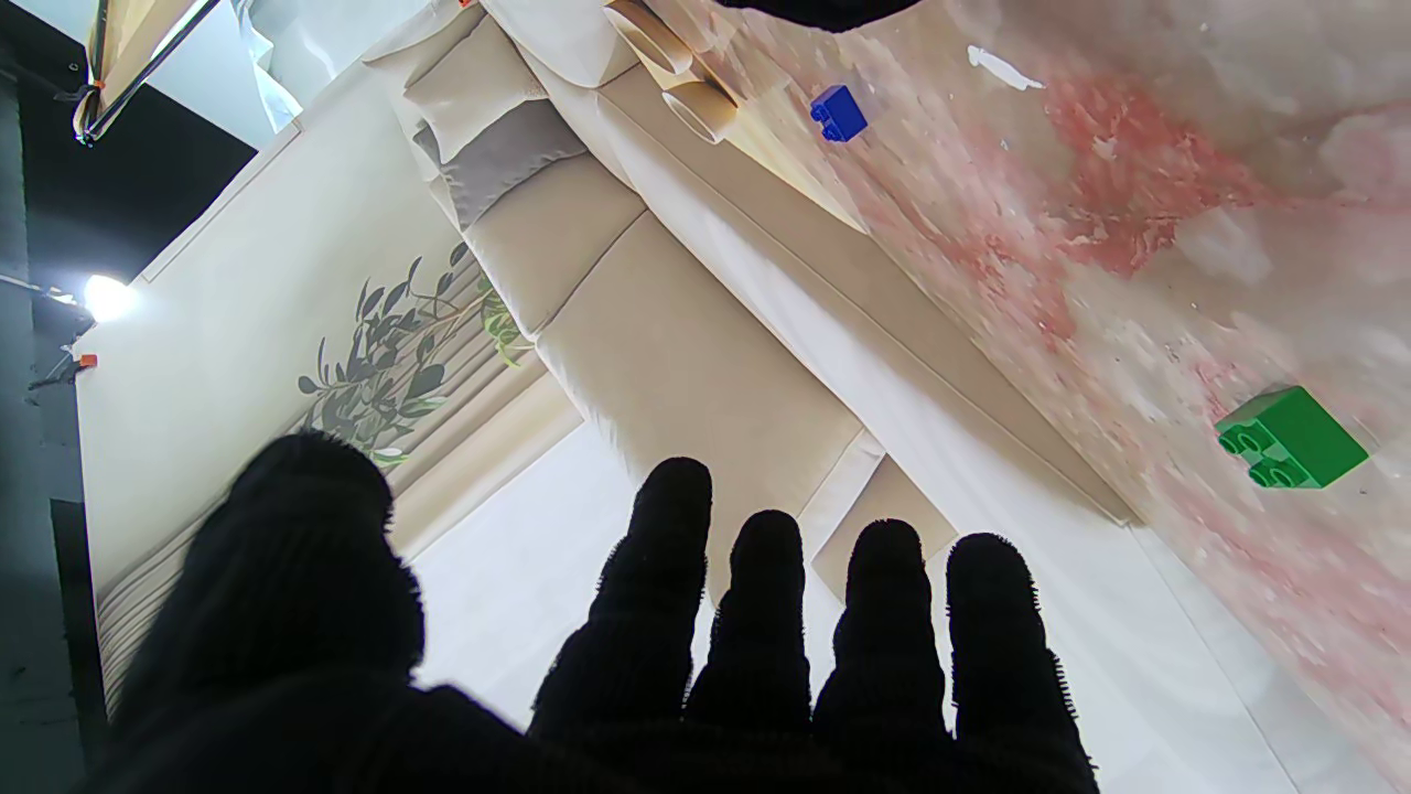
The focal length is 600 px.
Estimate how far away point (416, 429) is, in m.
0.697
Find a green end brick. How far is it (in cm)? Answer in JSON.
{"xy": [1295, 448], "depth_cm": 21.0}
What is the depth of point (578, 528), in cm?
62.6
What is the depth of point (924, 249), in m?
0.478
